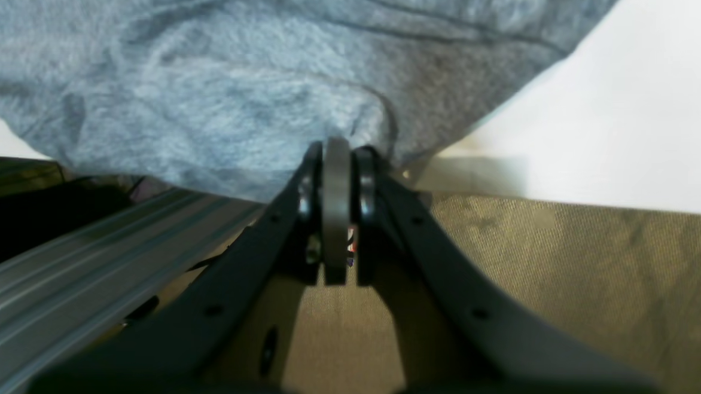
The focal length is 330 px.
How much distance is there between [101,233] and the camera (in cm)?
25.3

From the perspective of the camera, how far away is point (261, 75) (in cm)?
11.6

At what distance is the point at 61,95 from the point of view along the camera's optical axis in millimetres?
139

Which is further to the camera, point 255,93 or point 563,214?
point 563,214

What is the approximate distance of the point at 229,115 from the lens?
0.124 m

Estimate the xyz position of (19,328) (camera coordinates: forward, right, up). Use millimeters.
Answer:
(191, -199, -79)

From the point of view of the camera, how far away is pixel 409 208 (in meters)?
0.087

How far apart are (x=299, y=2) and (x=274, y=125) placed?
0.144 ft

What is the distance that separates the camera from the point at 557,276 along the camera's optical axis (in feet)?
2.943

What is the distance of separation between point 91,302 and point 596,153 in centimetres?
29.9

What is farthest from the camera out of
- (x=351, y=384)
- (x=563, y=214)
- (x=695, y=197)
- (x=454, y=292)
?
(x=351, y=384)

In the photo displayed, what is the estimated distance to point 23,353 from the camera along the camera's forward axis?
191 mm

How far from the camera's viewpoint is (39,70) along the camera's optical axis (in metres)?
0.139

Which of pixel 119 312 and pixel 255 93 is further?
pixel 119 312

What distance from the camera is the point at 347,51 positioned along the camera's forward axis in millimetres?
110

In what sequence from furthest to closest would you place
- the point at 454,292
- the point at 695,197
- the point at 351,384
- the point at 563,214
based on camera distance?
the point at 351,384, the point at 563,214, the point at 695,197, the point at 454,292

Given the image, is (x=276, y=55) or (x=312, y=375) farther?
(x=312, y=375)

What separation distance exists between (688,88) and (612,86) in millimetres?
18

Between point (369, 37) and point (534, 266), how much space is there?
0.966m

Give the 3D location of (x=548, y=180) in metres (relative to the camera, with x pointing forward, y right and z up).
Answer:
(0.113, 0.068, 0.006)

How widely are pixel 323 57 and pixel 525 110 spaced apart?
0.069m

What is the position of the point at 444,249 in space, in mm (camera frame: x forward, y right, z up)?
(73, 21, -12)

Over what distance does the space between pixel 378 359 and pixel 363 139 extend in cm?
123.7
